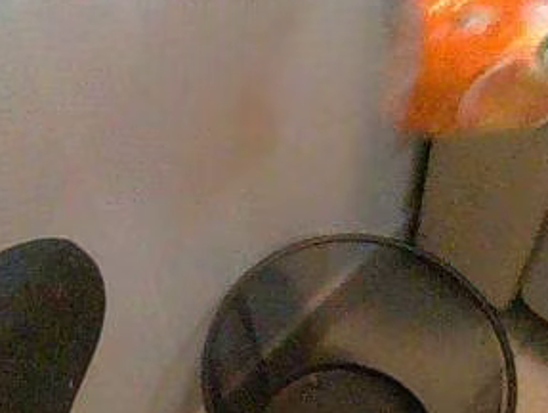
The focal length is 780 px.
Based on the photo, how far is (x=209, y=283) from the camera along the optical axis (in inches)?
24.64

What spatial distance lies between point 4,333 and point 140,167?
39.5 cm

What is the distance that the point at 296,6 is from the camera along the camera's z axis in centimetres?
48.7

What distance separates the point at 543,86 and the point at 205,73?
25.1cm

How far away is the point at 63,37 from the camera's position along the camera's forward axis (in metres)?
0.366

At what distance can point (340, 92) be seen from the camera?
0.591 metres

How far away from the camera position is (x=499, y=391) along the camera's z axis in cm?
65.9

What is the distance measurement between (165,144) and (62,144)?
0.261 feet

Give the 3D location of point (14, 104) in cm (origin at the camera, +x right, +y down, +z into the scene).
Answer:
(-12.3, -4.8, 36.6)

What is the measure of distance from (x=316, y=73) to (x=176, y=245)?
15.6 cm

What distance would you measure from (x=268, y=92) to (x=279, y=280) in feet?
0.818

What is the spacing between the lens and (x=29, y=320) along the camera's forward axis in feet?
0.262

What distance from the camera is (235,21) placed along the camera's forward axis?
45.2 centimetres

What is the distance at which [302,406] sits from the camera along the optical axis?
83.5cm

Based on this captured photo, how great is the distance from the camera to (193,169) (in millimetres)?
510

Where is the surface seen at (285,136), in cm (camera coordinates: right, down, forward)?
(0.8, -5.0, 57.1)

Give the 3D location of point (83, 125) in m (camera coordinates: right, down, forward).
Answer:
(-0.100, -0.042, 0.408)

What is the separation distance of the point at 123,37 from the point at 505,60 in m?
0.217
